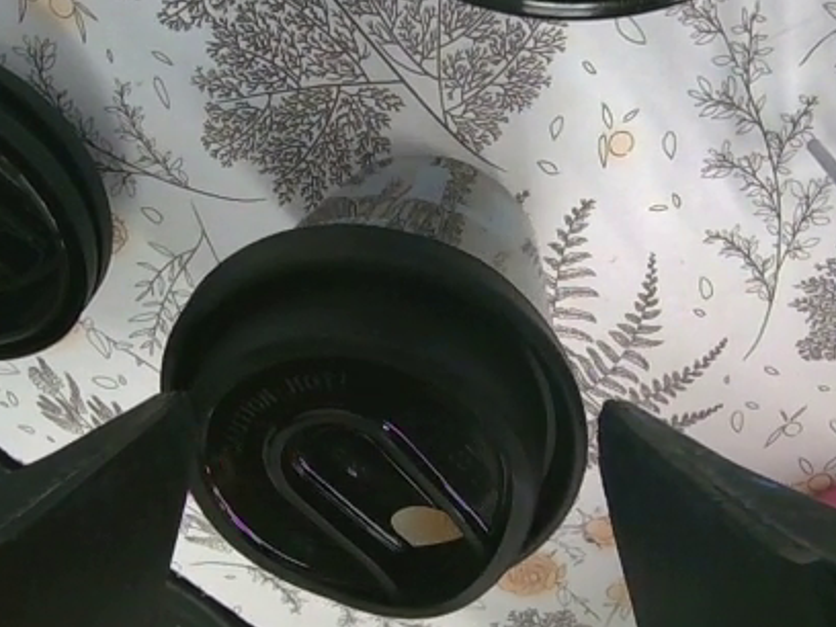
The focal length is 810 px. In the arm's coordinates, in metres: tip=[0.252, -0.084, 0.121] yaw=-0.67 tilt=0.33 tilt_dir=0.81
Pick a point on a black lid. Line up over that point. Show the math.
Black lid: at (378, 419)
Going straight down, the gripper lands at: (392, 415)
Gap right in the image: about -0.002 m
Gap up in the image: about 0.003 m
Image right, in the arm's axes = (cos(yaw), sin(yaw)) = (cos(-0.67), sin(-0.67)) = (0.784, -0.621)
Image up, in the arm's axes = (-sin(yaw), cos(yaw)) = (0.621, 0.784)
Move = gap right * image right + gap up * image up = -0.002 * (0.784, -0.621) + 0.003 * (0.621, 0.784) = (0.000, 0.004) m
Goal = tip + move = (0.252, -0.084) + (0.000, 0.004) = (0.252, -0.080) m
Distance to move = sqrt(0.000^2 + 0.004^2) = 0.004 m
Already lined up (within 0.02 m)? 0.004 < 0.02, so yes
